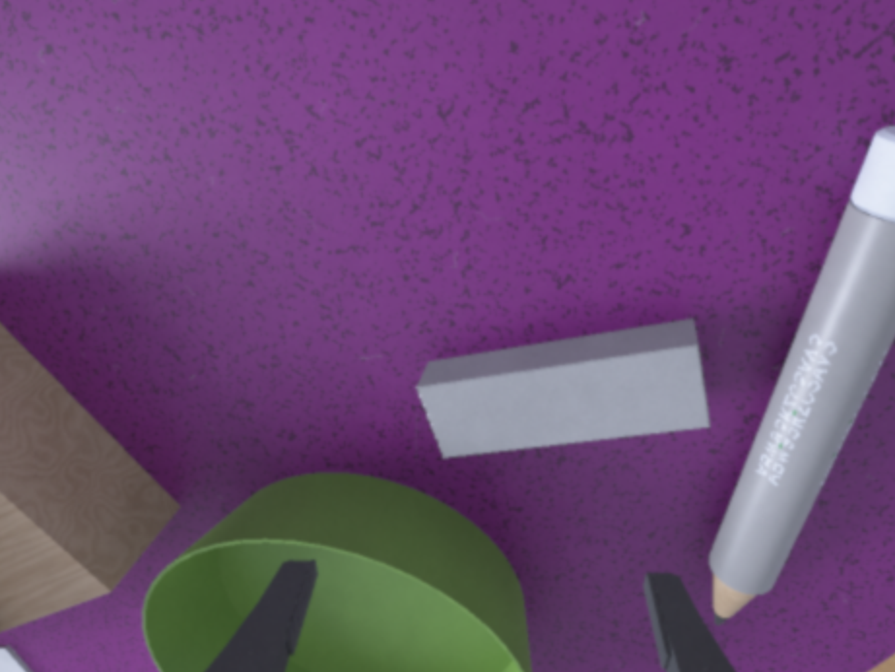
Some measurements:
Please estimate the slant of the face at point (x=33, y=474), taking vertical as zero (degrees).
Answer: 0 degrees
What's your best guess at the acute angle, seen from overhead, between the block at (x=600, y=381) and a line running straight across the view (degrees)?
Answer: 18 degrees
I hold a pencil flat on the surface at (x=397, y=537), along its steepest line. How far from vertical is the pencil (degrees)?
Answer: 12 degrees
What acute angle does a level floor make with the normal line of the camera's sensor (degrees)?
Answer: 58 degrees
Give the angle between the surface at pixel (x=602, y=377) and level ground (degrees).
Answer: 0 degrees
